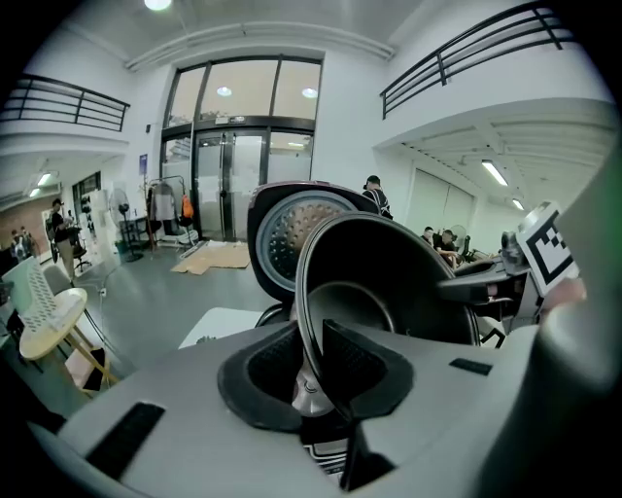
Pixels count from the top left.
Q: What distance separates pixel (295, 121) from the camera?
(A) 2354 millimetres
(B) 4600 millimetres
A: A
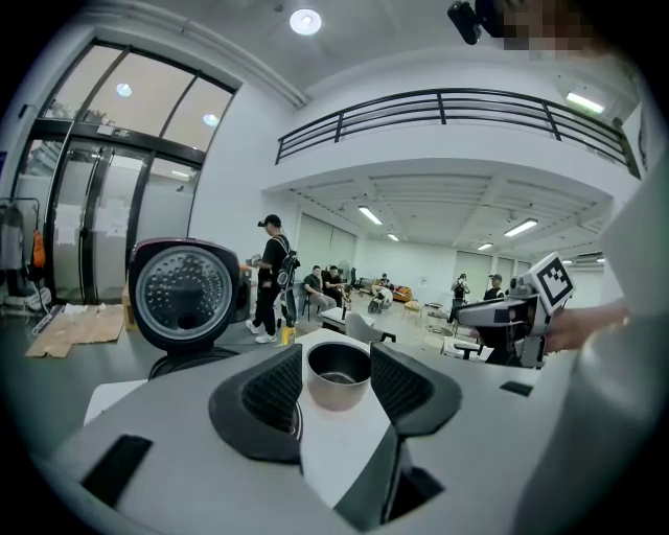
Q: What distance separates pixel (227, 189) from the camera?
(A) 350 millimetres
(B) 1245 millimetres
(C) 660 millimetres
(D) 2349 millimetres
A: D
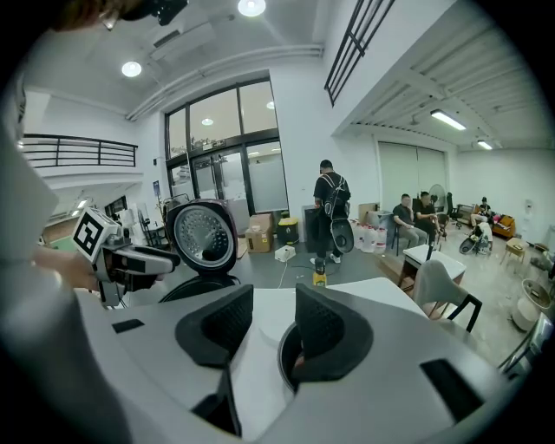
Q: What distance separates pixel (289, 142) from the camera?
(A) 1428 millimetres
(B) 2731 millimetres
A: B
